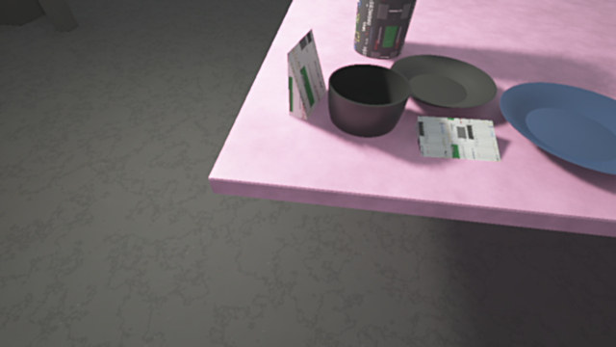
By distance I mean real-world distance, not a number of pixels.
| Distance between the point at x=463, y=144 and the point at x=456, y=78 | 18 cm |
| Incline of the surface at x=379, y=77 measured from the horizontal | 86° |
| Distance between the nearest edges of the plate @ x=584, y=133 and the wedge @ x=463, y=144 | 2 cm |
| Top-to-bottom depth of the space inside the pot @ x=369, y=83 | 5 cm |
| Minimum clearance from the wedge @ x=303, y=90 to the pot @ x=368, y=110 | 2 cm |
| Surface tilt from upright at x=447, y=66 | 59° |
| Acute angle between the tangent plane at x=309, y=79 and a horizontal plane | 73° |
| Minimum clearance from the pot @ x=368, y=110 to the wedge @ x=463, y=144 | 2 cm |
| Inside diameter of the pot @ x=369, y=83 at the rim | 11 cm |
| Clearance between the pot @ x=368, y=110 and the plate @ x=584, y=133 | 14 cm |
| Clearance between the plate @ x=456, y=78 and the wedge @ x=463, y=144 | 2 cm |
